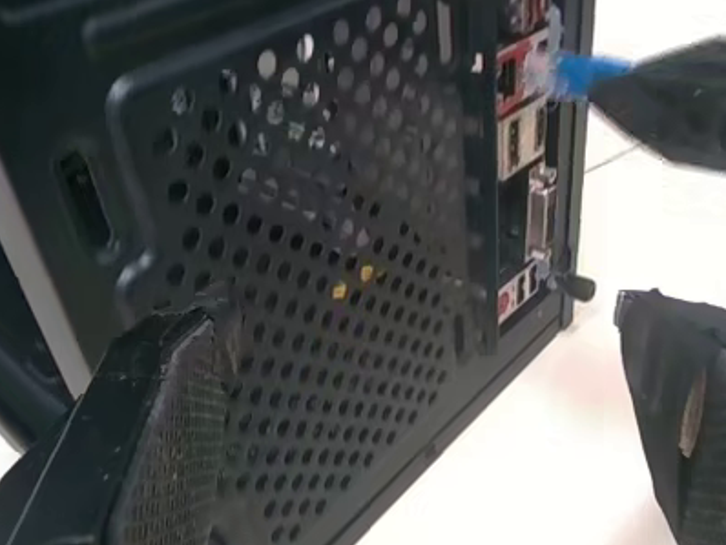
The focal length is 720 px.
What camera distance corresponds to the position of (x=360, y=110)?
162 mm

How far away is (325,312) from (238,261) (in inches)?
1.45

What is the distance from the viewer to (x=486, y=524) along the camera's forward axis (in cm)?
23.3

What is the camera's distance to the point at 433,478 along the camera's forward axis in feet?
0.81

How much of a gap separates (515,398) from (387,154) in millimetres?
136

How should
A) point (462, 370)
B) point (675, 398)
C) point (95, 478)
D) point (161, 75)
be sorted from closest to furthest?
point (95, 478) → point (675, 398) → point (161, 75) → point (462, 370)

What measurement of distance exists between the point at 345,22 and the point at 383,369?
0.326 ft

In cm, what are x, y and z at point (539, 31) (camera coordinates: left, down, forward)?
(-5.2, -7.1, 21.0)

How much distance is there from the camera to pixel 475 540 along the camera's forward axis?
0.752ft

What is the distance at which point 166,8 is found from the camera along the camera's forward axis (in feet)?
0.39

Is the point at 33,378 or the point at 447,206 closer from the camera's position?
the point at 447,206

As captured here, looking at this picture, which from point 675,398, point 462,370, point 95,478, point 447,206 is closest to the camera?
point 95,478

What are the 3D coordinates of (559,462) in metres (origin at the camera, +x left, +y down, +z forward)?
(-0.068, 0.065, 0.249)

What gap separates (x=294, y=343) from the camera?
0.17 m

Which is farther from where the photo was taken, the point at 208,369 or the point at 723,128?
the point at 723,128

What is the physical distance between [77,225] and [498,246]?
0.15m

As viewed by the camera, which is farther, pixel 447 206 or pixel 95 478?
pixel 447 206

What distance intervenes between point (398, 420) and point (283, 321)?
0.07m

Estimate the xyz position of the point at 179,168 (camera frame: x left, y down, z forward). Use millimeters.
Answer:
(33, -19, 130)

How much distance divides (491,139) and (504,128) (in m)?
0.01

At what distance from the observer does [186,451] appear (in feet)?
0.27

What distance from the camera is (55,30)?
0.351 ft

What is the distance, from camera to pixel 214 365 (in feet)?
0.33
